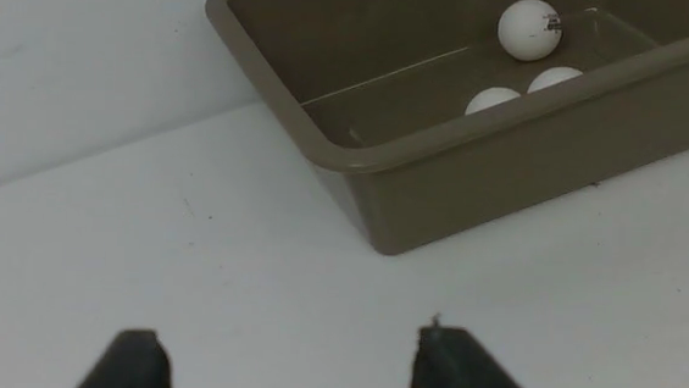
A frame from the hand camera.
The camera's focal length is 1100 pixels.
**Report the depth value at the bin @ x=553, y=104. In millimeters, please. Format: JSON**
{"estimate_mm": 531}

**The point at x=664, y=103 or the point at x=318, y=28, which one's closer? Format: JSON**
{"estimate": "point at x=664, y=103"}

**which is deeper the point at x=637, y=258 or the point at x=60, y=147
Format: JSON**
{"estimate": "point at x=60, y=147"}

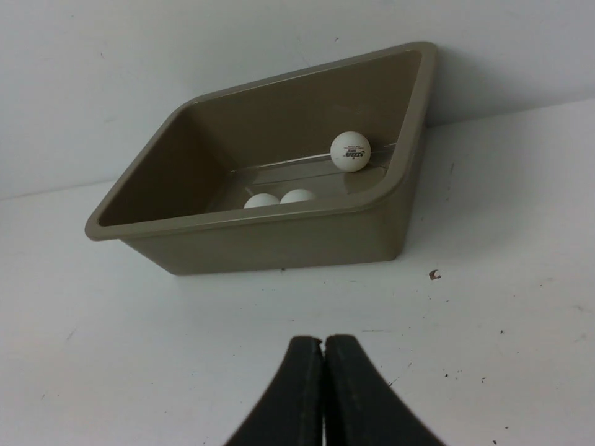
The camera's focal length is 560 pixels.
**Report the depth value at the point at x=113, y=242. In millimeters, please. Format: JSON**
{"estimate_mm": 655}

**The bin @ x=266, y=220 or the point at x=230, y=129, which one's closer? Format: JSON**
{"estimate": "bin @ x=266, y=220"}

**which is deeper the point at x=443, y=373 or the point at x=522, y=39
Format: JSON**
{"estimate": "point at x=522, y=39"}

